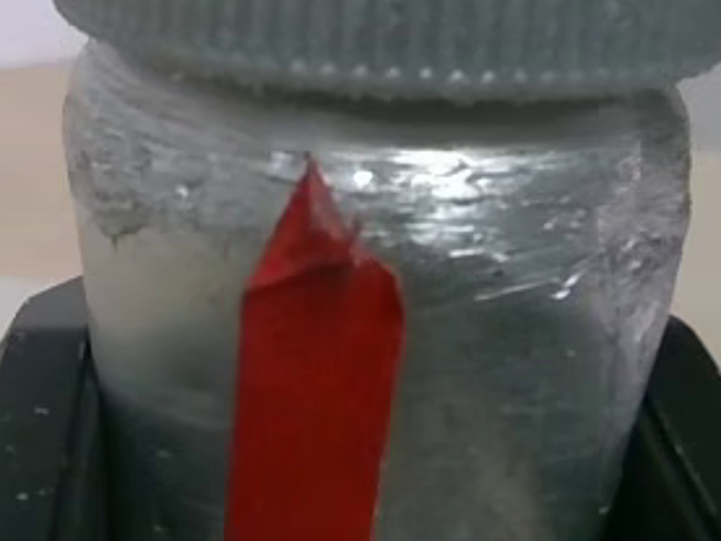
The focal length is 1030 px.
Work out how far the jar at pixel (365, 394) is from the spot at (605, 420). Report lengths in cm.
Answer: 1.7
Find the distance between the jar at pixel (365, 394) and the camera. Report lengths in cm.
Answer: 6.2
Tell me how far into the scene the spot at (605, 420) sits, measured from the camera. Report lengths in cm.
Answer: 6.9
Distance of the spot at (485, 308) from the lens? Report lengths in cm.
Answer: 6.1
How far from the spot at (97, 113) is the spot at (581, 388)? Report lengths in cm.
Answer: 3.5
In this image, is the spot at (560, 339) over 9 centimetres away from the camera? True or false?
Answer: False
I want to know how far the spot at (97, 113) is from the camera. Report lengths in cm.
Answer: 6.4
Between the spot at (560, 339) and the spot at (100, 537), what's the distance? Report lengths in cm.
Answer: 3.3
